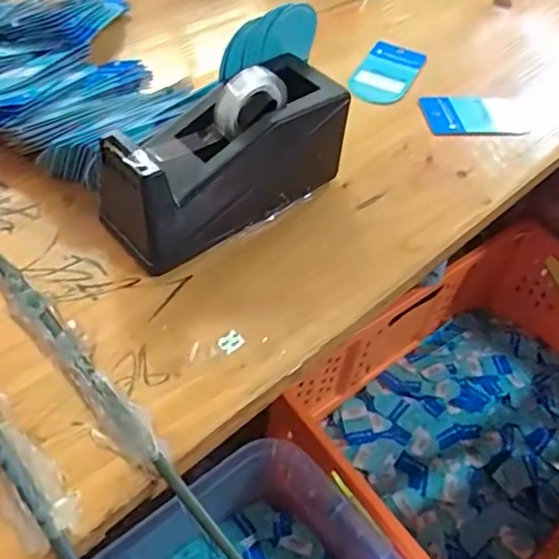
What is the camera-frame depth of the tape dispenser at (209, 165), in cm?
33.6
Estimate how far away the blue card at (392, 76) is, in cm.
47.5
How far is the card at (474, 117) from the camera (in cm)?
45.2
